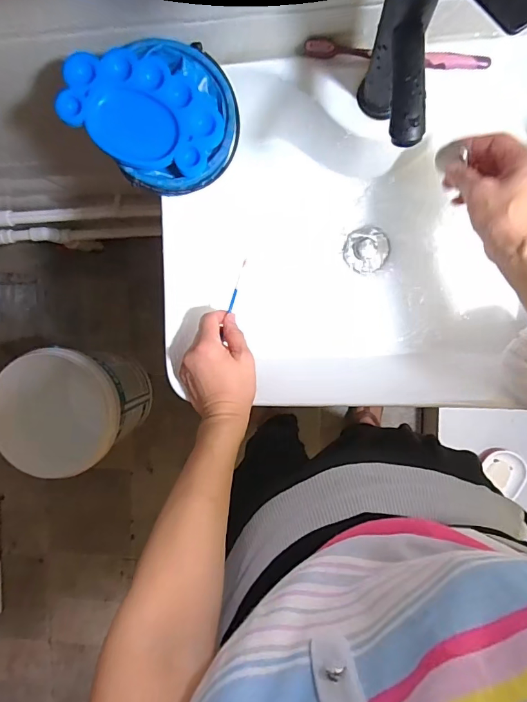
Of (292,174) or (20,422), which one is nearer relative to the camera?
(292,174)

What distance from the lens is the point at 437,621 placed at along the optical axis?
21.3cm

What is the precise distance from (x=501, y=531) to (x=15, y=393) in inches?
44.23

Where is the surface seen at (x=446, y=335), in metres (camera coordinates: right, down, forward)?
(0.230, -0.020, 0.547)

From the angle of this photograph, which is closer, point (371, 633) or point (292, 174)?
point (371, 633)

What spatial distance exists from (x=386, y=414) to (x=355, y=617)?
106.0cm

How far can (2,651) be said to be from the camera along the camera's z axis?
1.447 metres

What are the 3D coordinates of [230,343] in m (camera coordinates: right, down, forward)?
(-0.036, -0.008, 0.472)

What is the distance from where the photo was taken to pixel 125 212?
3.011 feet

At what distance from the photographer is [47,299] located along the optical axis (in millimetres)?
1394

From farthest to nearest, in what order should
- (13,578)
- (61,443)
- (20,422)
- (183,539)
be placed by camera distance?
1. (13,578)
2. (61,443)
3. (20,422)
4. (183,539)

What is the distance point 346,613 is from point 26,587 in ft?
5.136

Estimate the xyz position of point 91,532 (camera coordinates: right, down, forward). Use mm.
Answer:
(-555, 588, 1407)

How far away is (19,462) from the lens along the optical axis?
3.811ft

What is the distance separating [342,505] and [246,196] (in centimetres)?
37.8

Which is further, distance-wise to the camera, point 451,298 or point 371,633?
point 451,298

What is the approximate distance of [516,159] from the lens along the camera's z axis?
396 millimetres

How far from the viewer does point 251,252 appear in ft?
1.822

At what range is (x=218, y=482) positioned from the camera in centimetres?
39.9

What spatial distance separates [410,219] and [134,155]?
1.109 ft

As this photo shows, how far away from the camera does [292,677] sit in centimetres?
22.1

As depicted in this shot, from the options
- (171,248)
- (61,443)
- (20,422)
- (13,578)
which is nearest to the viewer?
(171,248)

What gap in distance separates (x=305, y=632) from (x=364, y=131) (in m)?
0.448
